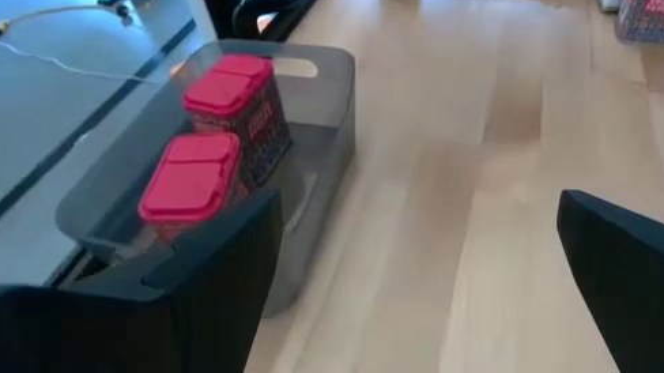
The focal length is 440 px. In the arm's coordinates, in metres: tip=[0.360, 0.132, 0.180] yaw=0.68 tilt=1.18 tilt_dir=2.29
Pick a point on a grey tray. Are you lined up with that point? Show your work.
Grey tray: at (98, 218)
Spot straight below the gripper: below the image
Gap right in the image ≈ -0.194 m
Gap up in the image ≈ 0.100 m
Image right, in the arm's axes = (cos(yaw), sin(yaw)) = (cos(0.68), sin(0.68)) = (0.778, 0.629)
Image up, in the arm's axes = (-sin(yaw), cos(yaw)) = (-0.629, 0.778)
Move = gap right × image right + gap up × image up = -0.194 × (0.778, 0.629) + 0.100 × (-0.629, 0.778) = (-0.214, -0.044) m
Target = tip + move = (0.360, 0.132) + (-0.214, -0.044) = (0.146, 0.088) m
Distance to move = √((-0.214)² + (-0.044)²) = 0.218 m
Lined up (within 0.02 m)? 0.218 ≥ 0.02, so no
